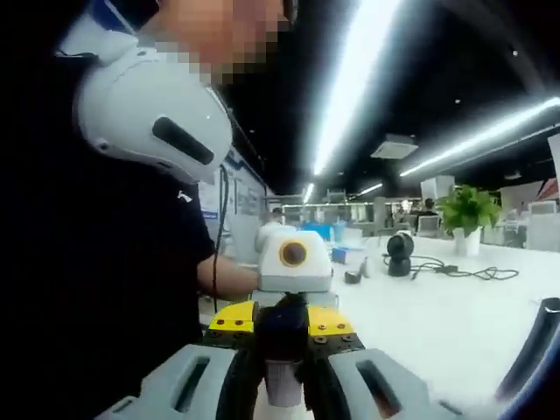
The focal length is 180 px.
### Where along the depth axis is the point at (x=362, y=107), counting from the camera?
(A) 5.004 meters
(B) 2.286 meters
B

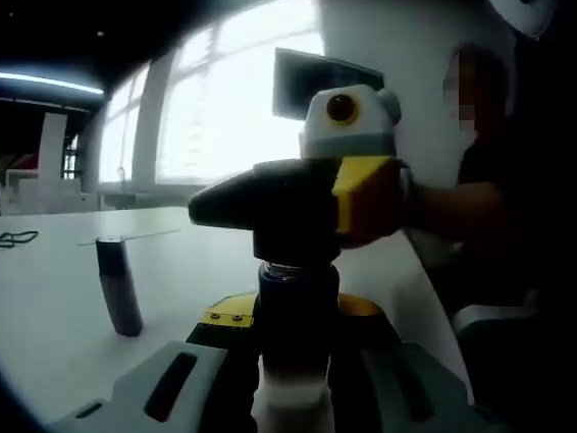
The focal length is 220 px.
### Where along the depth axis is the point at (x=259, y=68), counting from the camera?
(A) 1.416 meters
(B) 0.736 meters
A

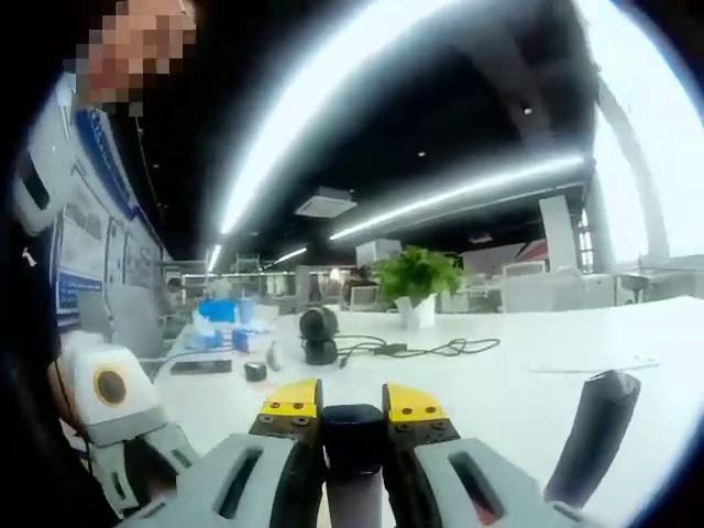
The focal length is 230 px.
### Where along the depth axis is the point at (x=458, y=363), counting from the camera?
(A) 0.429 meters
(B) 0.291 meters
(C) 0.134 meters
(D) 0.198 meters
A

